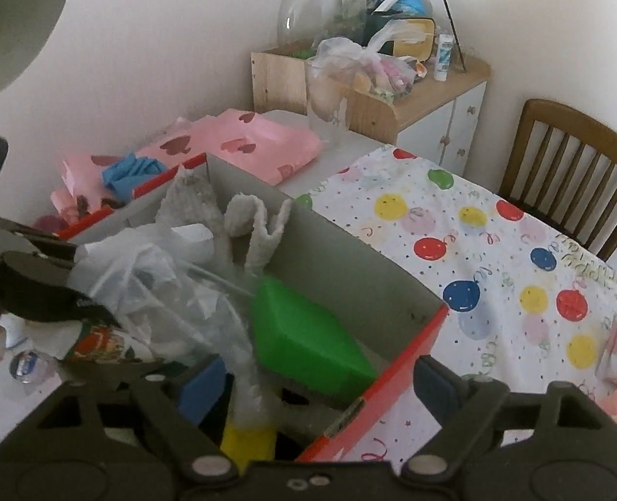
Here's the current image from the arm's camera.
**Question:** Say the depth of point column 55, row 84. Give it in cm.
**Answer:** About 41.9 cm

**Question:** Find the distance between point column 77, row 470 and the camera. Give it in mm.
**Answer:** About 45 mm

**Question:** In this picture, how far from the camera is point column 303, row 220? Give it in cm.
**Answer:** About 29.5 cm

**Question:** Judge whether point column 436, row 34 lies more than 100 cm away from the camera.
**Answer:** No

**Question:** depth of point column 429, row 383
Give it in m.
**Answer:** About 0.107 m

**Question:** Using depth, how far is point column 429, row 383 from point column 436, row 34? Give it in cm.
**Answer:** About 89.0 cm

